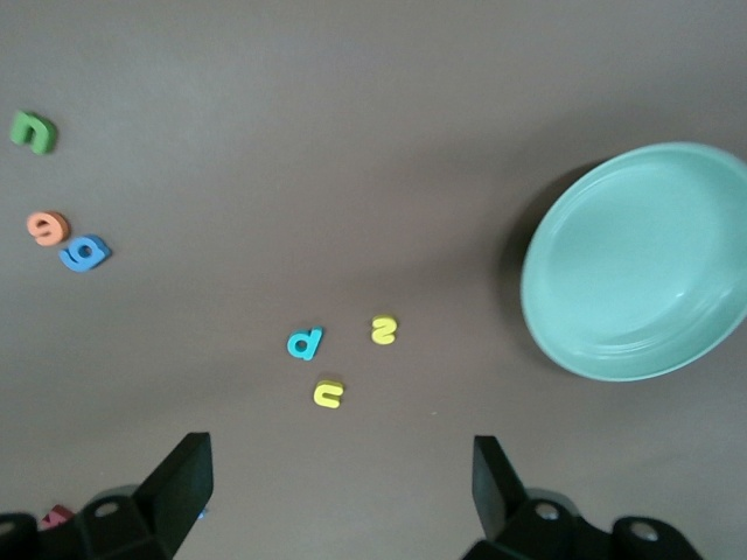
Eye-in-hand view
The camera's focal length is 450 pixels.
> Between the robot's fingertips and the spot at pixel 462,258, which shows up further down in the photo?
the robot's fingertips
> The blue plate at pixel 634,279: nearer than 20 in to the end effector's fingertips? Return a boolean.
true
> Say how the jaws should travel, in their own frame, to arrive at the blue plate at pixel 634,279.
9.1 in to the right, 1.4 in up, 8.6 in forward
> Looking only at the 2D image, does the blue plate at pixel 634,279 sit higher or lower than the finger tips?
higher
